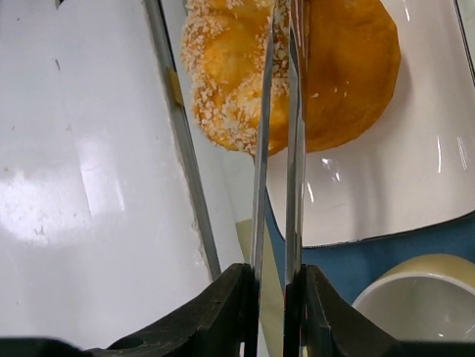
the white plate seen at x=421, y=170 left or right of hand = right
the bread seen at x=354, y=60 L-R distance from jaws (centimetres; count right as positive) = +3.9
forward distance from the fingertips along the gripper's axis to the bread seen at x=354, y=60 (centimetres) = 11.4
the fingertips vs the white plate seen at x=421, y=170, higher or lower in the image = lower
